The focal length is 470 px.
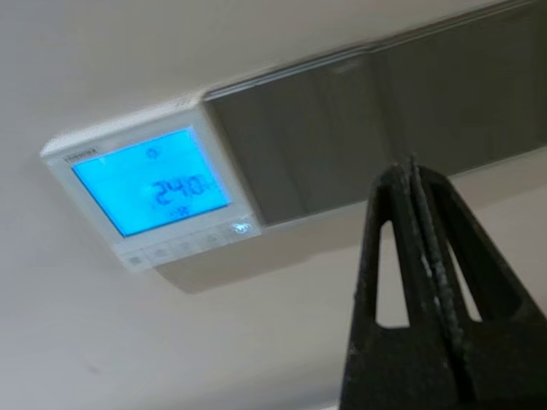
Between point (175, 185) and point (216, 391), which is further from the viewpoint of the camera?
point (216, 391)

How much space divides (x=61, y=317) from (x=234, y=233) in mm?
147

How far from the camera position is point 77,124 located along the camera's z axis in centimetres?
25.2

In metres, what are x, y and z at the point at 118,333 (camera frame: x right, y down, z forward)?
(-0.106, 0.090, 0.347)

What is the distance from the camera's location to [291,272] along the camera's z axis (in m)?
0.314

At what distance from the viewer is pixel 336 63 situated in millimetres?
219

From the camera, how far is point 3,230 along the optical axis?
0.294 metres

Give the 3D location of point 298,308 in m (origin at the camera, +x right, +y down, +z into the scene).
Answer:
(0.019, 0.073, 0.334)

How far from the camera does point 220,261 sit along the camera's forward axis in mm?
308

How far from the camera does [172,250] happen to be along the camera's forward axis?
28.0 centimetres

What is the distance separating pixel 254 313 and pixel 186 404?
122 mm

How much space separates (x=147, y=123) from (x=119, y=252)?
0.275 feet

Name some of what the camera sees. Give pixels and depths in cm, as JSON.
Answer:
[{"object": "lit control panel", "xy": [151, 185], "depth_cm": 25.6}]

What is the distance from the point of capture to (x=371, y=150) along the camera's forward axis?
0.794 feet

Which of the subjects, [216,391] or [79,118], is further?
[216,391]

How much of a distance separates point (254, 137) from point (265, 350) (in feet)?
0.615

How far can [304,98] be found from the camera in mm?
228
